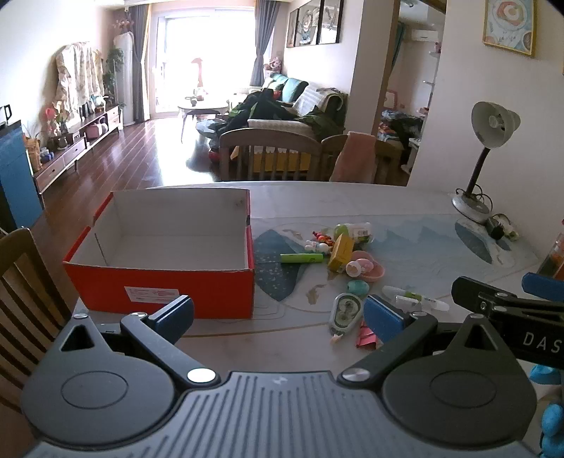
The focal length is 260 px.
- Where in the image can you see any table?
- x=405, y=201
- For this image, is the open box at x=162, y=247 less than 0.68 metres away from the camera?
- Yes.
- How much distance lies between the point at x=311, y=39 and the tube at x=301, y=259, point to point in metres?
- As the crow flies, the point at x=311, y=39 to the tube at x=301, y=259 is 3.24 metres.
